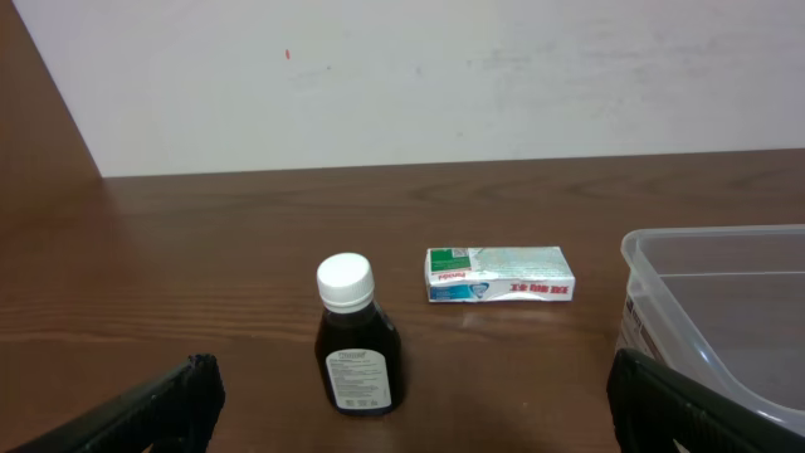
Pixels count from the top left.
[INFO] camera depth of the box seen at x=491, y=274: 33.5 cm
[INFO] the bottle left-right offset: 2.6 cm left
[INFO] sideways offset of the box seen at x=491, y=274 from fingertips: 7.0 cm right
[INFO] tool tip to the bottle along axis: 10.8 cm
